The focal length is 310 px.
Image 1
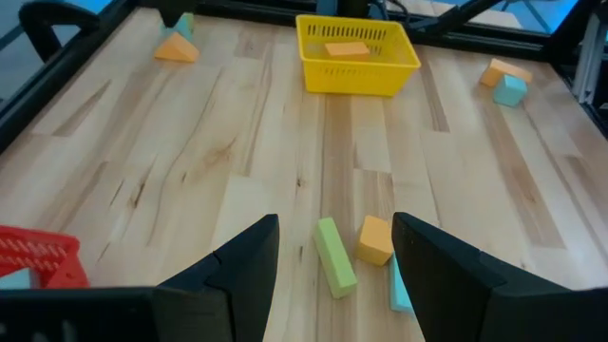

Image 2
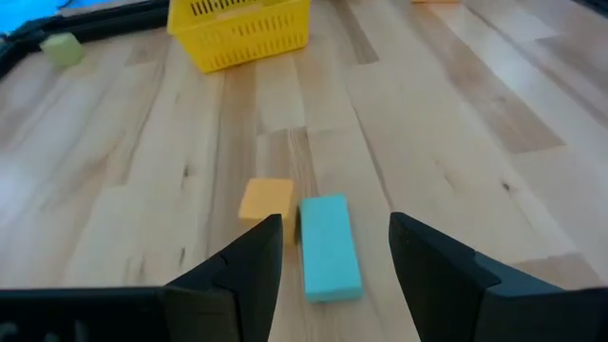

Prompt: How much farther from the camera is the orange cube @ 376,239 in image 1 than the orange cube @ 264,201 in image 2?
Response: 81 mm

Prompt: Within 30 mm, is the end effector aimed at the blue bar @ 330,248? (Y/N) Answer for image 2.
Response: N

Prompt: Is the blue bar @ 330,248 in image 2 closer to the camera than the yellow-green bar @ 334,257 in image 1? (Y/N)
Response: Y

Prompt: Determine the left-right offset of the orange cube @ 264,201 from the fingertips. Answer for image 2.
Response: left: 35 mm

